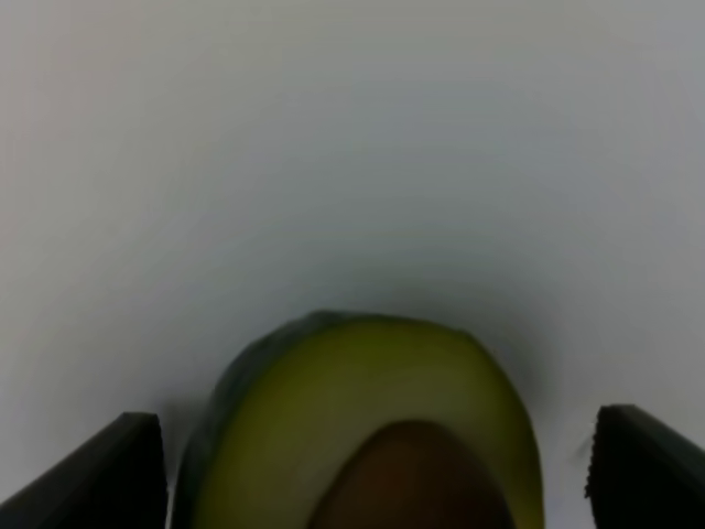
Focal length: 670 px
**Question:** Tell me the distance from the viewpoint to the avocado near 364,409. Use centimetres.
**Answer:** 10.0 centimetres

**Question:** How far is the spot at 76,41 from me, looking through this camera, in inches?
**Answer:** 4.8 inches

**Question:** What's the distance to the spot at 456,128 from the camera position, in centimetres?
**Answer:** 13.6 centimetres

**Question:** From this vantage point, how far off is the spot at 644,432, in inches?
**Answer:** 4.2 inches

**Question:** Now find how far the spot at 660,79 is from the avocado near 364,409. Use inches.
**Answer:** 3.8 inches

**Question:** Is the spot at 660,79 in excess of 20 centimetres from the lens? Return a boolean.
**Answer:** false

